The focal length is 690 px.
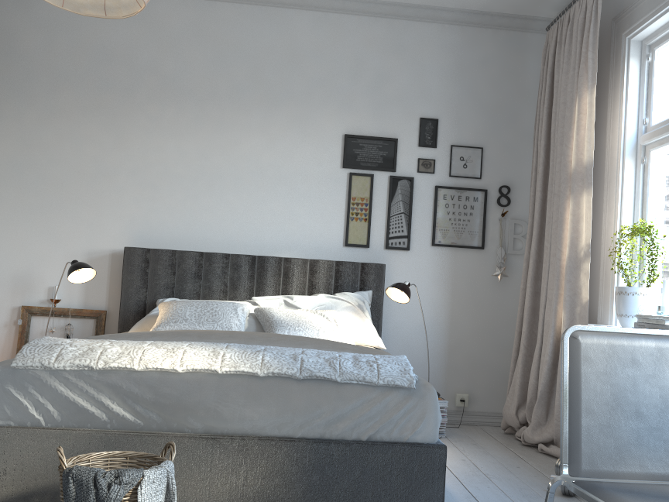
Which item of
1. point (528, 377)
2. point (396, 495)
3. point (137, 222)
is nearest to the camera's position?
point (396, 495)

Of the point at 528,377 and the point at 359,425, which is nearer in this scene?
the point at 359,425

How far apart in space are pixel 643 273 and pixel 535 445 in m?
1.25

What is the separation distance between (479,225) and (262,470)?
2807 millimetres

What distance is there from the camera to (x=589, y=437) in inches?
63.2

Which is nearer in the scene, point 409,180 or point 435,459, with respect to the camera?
point 435,459

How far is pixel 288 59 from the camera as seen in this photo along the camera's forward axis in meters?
4.70

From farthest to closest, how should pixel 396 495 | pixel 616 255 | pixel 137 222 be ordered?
1. pixel 137 222
2. pixel 616 255
3. pixel 396 495

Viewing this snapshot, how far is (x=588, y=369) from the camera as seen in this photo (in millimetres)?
1655

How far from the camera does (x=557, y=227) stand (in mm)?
4000

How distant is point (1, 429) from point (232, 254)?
2.23 m

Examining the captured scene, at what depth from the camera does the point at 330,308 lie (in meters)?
4.23

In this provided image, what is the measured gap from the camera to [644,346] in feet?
5.52

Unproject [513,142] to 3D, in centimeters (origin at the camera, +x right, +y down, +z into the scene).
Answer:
(125, -75, 477)

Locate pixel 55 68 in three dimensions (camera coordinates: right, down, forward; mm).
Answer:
(-1834, -1199, 4603)

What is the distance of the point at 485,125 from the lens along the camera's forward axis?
477cm

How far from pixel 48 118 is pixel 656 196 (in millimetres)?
3764

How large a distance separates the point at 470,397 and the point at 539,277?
995 millimetres

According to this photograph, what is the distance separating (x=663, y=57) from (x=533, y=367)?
1.87 meters

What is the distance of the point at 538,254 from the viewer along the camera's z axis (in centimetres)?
425

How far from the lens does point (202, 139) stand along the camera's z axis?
4635 mm

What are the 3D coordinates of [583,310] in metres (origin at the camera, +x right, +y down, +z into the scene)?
(1.35, 0.32, 3.68)

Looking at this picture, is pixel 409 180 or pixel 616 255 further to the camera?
pixel 409 180
